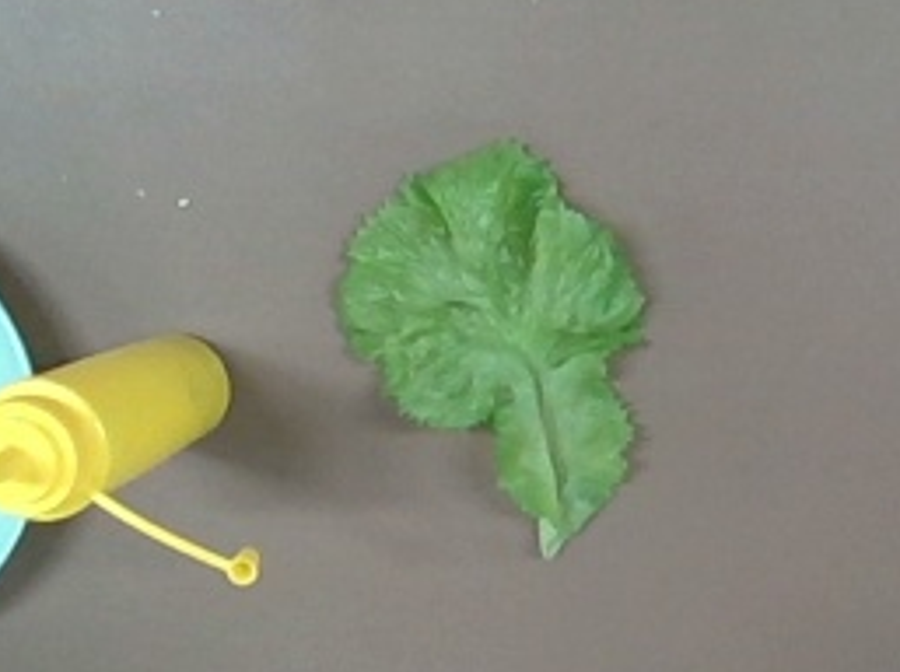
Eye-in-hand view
[request] After an up-down flip of the picture, where would the green lettuce leaf sit relative to the yellow squeeze bottle located at 89,425: right or left?
[reply] right
[request] To slide the green lettuce leaf horizontally in the image until it touches the yellow squeeze bottle located at 89,425, which way does the green lettuce leaf move, right or left?
[reply] left
[request] If you crop this photo from the top edge downward, is the green lettuce leaf the last of the two to be cut away, compared with the yellow squeeze bottle located at 89,425?
[reply] no
[request] Were the photo printed and hung upside down on a wall, which of the yellow squeeze bottle located at 89,425 or the green lettuce leaf would be seen nearer the floor?
[reply] the green lettuce leaf
